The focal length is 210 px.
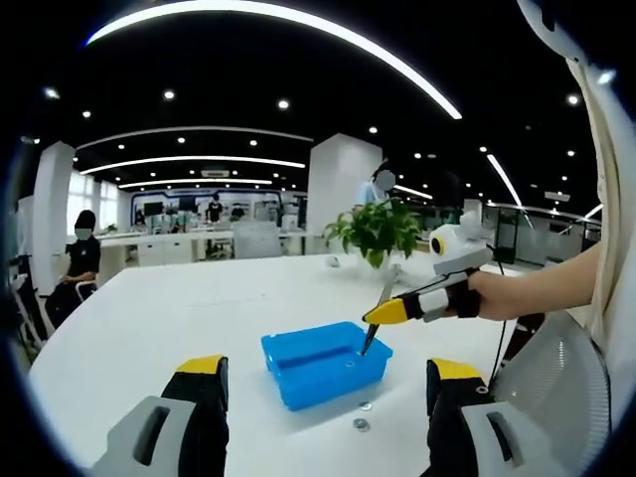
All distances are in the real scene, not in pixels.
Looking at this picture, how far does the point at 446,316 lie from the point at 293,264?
85.4cm

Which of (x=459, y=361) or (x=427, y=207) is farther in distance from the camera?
(x=427, y=207)

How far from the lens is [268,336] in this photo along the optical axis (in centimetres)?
29.6

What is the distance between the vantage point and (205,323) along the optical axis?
1.308ft

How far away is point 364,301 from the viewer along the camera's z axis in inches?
23.81

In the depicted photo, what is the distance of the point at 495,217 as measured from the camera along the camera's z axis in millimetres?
4031

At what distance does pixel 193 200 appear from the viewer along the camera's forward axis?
4170mm

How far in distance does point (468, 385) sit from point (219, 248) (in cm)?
466.9

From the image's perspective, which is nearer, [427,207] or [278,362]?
[278,362]

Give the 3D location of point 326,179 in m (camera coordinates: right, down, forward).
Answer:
(-0.063, -1.299, 3.274)

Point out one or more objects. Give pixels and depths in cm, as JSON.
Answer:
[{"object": "tweezers", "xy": [369, 333], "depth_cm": 23.6}, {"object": "blue container", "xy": [319, 383], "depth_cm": 21.8}, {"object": "table", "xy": [160, 319], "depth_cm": 36.7}]

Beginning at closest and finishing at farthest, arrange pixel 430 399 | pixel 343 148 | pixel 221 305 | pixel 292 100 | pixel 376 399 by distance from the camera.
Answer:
pixel 430 399 < pixel 376 399 < pixel 221 305 < pixel 292 100 < pixel 343 148

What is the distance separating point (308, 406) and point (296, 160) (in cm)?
515.6

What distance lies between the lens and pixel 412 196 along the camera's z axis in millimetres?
4517

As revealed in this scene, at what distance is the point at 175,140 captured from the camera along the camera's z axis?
2779 mm

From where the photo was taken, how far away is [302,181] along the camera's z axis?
5.016m

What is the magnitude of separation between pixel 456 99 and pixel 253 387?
9.617ft

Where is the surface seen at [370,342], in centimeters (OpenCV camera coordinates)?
(4.8, 10.2, 23.8)
